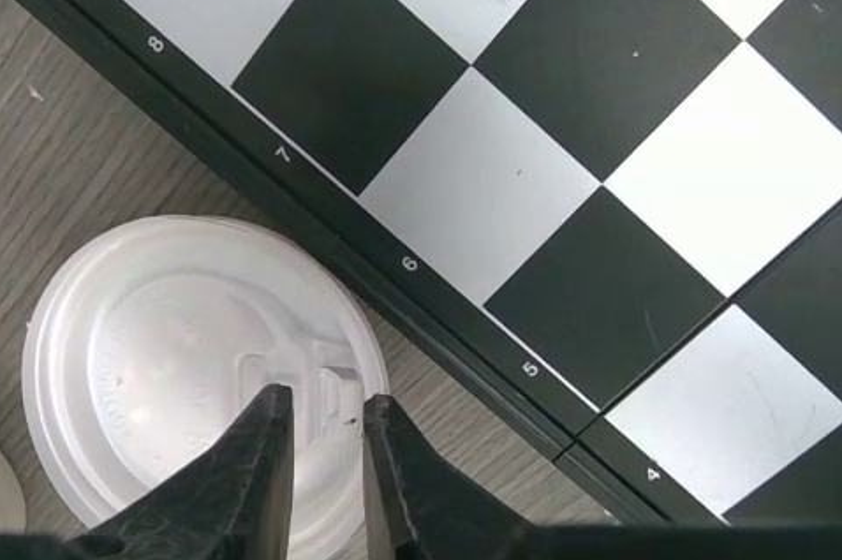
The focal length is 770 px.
**Question:** Would the gripper still be short of the lid near <192, 314> after advancing 2 centimetres in the direction it points?
A. Yes B. No
**Answer:** A

**Question:** Please check if the fingers are aligned to the lid near <192, 314> within 2 centimetres.
A. Yes B. No
**Answer:** B

**Question:** how far do the fingers have to go forward to get to the checkerboard near <684, 120>
A. 8.3 centimetres B. 4.1 centimetres
**Answer:** B

**Question:** Please say if the checkerboard near <684, 120> is on the left or right of the tool.
A. right B. left
**Answer:** A

